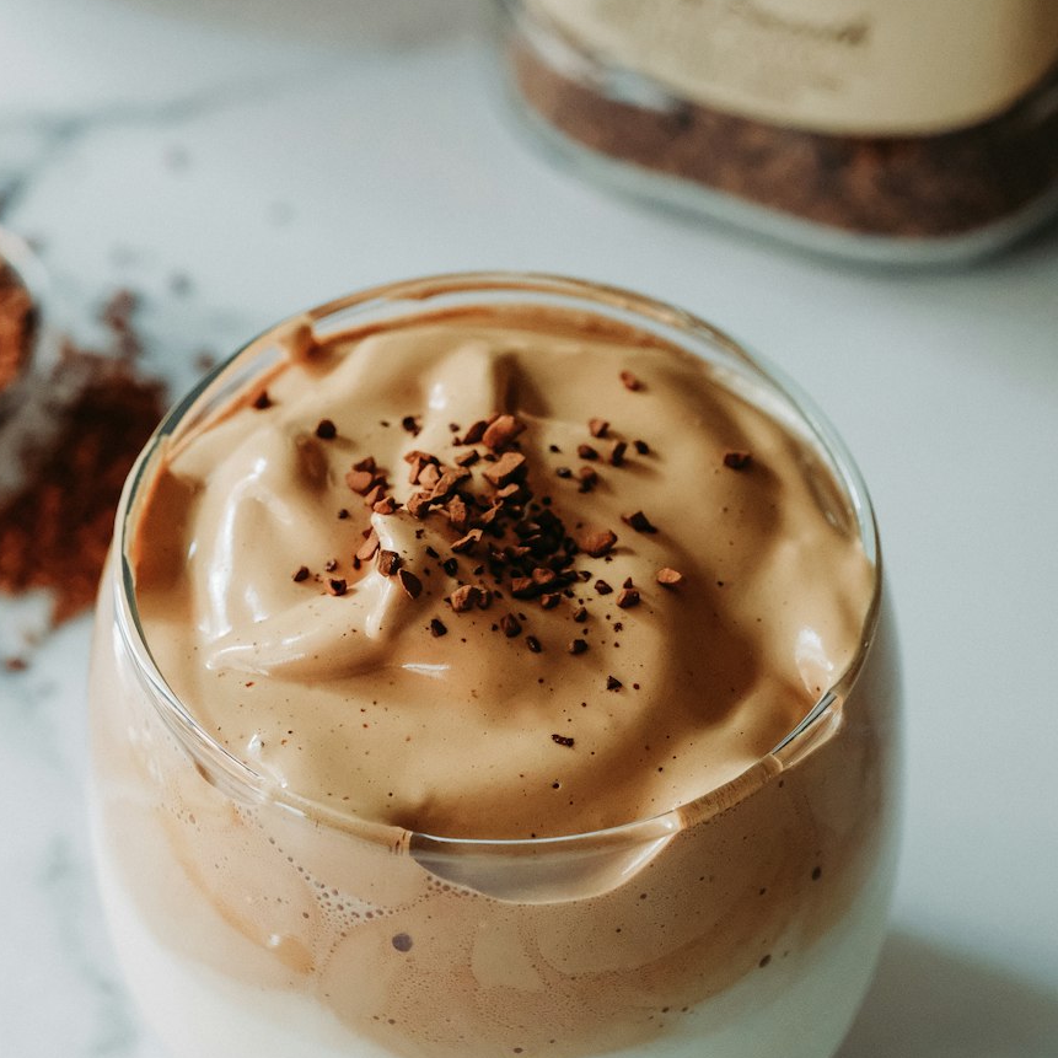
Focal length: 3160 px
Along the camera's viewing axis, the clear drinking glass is 32 centimeters out.
